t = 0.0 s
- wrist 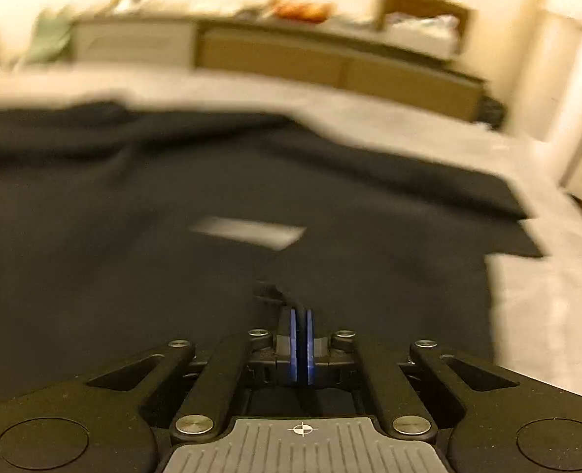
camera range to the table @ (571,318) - 238 mm.
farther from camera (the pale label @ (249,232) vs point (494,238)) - Point (494,238).
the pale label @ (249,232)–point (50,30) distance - 2092 mm.
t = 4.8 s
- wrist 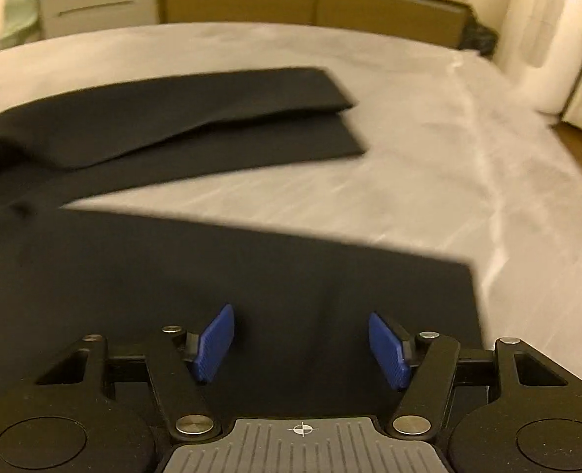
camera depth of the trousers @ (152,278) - 156 mm.
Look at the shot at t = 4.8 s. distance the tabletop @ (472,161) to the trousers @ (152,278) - 251 mm.
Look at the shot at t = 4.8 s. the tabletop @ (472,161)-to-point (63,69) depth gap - 88 mm.
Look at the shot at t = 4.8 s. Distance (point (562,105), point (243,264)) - 1795 mm.
